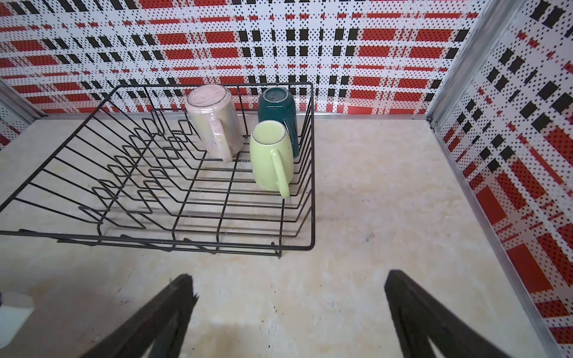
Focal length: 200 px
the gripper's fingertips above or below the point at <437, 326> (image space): Above
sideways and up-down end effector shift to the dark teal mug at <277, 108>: Left 1 inch and up 1 inch
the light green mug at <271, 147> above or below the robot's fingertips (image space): Above
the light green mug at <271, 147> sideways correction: Left 1 inch
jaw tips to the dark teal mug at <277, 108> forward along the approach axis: 12 inches
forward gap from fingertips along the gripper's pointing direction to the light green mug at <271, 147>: 9 inches
